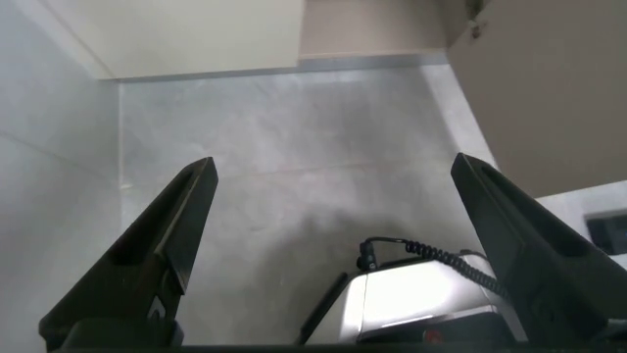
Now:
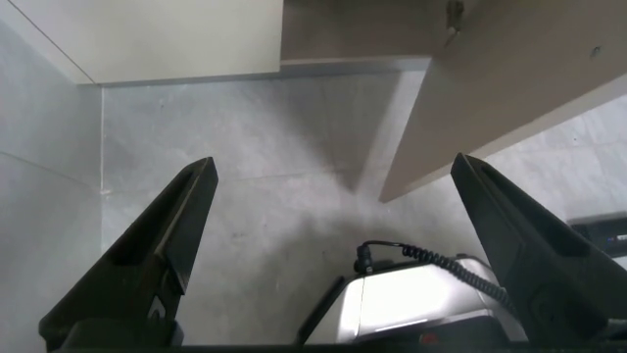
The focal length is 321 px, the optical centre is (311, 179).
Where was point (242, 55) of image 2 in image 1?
[261, 49]
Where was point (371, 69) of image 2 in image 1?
[387, 63]
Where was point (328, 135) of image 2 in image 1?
[344, 130]
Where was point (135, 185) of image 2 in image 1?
[153, 180]
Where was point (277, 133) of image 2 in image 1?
[293, 128]
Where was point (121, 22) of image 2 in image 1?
[144, 16]
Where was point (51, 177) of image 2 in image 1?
[74, 171]
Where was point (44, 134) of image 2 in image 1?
[68, 128]
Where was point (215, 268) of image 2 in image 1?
[232, 262]
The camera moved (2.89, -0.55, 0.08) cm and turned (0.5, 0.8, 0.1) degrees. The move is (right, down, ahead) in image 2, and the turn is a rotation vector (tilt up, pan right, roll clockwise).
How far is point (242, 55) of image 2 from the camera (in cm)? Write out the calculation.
Match in image 1: (261, 49)
Lens distortion: small
Corrected for the turn = (261, 49) rotated by (-0.5, -0.8, -0.1) degrees = (256, 52)
Parallax in x = 256 - 242 = 14 px
Pixels from centre = 256 - 311 = -55 px
Depth = (focal length * move right - pixels from centre * move ahead) / parallax = (321 * 2.89 - (-55) * 0.08) / 14 = (927.69 - (-4.4)) / 14 = 932.09 / 14 = 66.6 cm
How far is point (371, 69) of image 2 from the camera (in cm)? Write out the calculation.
Match in image 1: (387, 63)
Lens distortion: small
Corrected for the turn = (387, 63) rotated by (-0.5, -0.8, -0.1) degrees = (382, 66)
Parallax in x = 382 - 371 = 11 px
Pixels from centre = 382 - 311 = 71 px
Depth = (focal length * move right - pixels from centre * move ahead) / parallax = (321 * 2.89 - 71 * 0.08) / 11 = (927.69 - 5.68) / 11 = 922.01 / 11 = 83.8 cm
